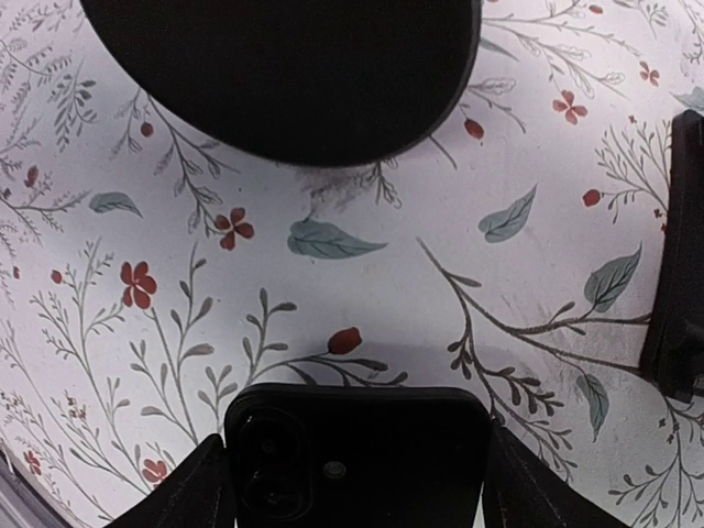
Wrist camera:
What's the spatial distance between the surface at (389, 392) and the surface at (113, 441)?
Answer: Straight line: 4.8 in.
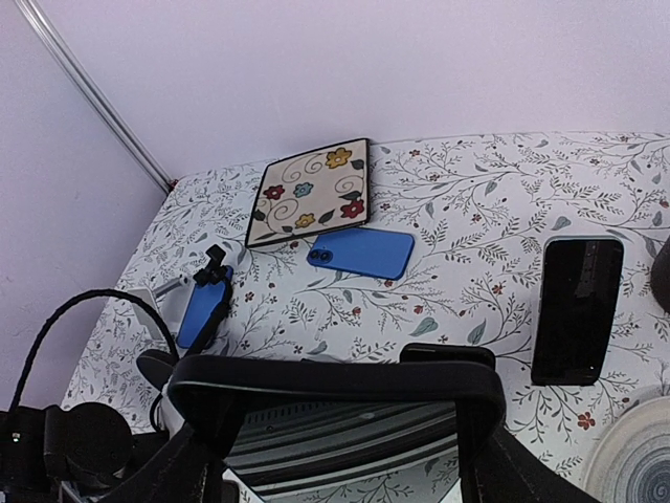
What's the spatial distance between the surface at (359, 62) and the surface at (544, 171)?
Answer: Straight line: 13.0 in.
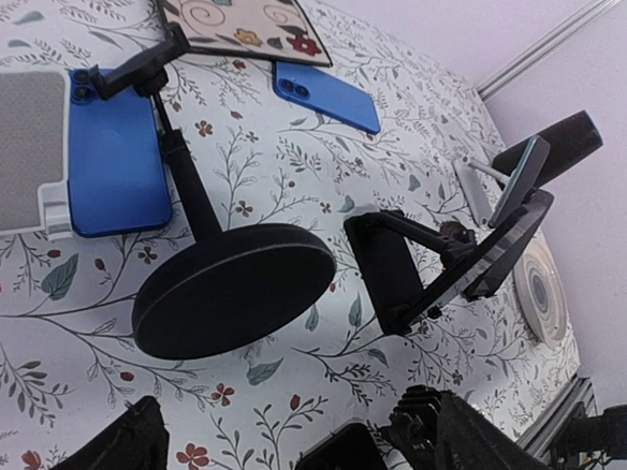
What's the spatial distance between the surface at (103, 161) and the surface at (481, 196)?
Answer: Straight line: 20.1 in.
